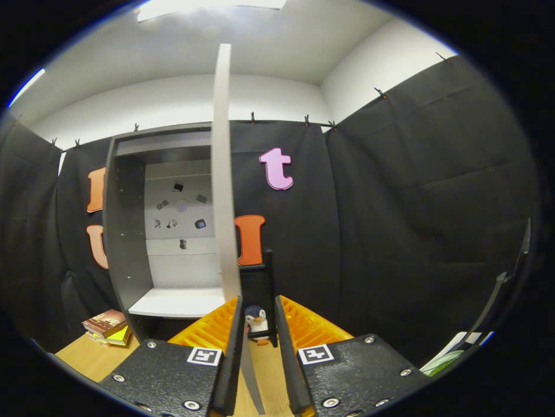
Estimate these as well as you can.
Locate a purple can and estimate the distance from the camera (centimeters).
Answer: I can't answer that: there isn't a purple can in the photo.
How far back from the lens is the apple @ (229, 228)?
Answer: The camera can't see the apple from here.
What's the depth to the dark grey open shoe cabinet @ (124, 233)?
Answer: around 47.8 centimeters
